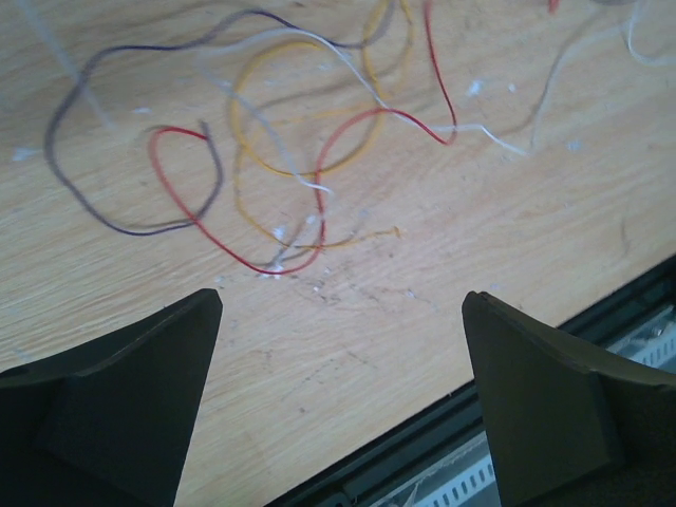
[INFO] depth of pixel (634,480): 2.5 inches.
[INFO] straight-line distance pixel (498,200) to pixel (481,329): 9.7 inches.
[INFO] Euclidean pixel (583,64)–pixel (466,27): 4.7 inches.
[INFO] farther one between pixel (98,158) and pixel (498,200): Pixel (498,200).
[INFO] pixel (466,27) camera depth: 11.7 inches.
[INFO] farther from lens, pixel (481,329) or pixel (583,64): Pixel (583,64).
